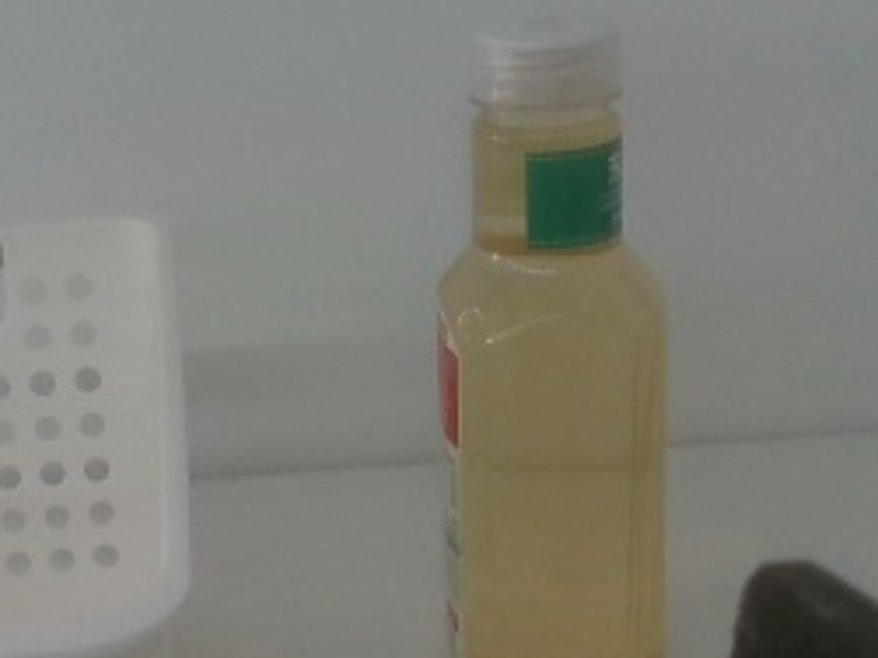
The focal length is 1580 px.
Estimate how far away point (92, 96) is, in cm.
59.8
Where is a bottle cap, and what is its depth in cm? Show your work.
Position in the image: (554, 61)
Edges: (484, 64), (617, 64)
Apparent span = 617 - 484 = 133 px
Actual span ≈ 3.3 cm
Depth = focal length * actual span / apparent span = 1580 * 3.3 / 133 = 39.2 cm
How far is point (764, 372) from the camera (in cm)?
64.2
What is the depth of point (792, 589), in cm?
10.9
